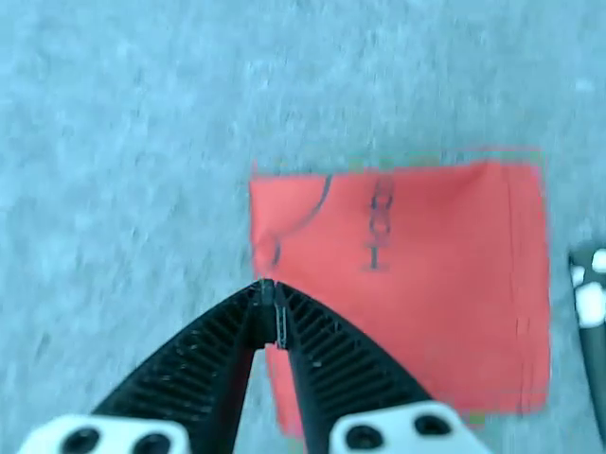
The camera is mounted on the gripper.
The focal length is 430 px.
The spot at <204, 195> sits 252 mm from the camera.
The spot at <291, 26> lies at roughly 258 mm from the camera.
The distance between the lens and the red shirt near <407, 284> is 241 mm.
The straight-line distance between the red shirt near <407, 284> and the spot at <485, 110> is 118 mm.
